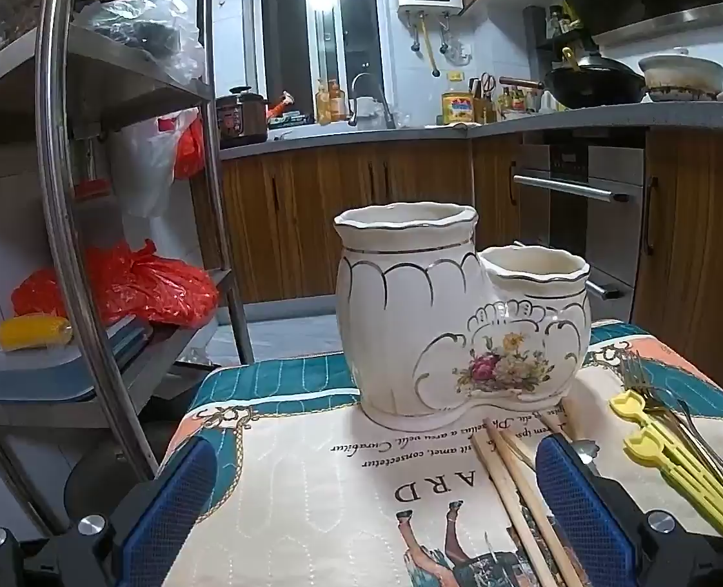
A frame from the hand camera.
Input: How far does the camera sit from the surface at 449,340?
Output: 0.208m
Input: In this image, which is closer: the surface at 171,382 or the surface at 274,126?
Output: the surface at 171,382
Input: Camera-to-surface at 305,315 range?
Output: 1.761m
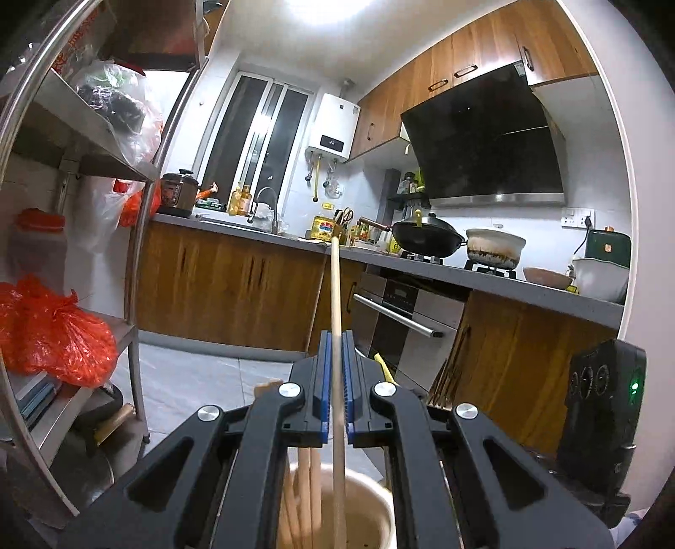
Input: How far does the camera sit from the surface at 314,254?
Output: 1.540m
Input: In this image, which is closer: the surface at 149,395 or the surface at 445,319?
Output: the surface at 445,319
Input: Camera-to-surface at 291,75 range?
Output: 1.761m
